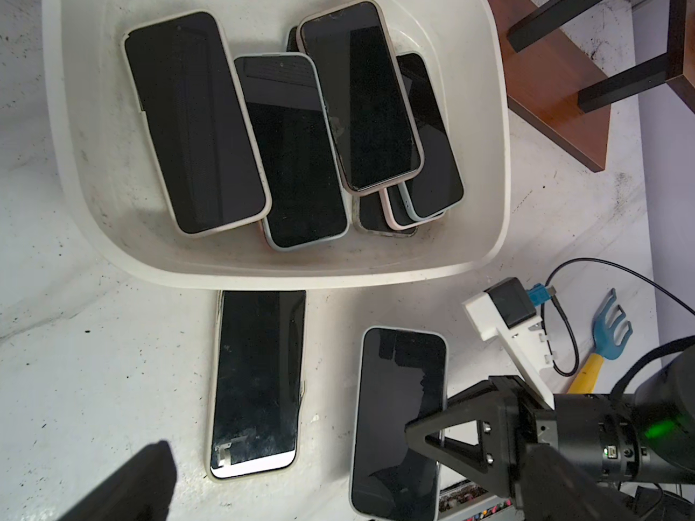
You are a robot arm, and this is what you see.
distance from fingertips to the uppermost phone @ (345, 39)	12.5 inches
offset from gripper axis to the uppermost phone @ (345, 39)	0.3 inches to the left / 4.2 inches up
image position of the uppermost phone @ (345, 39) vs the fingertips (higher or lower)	higher
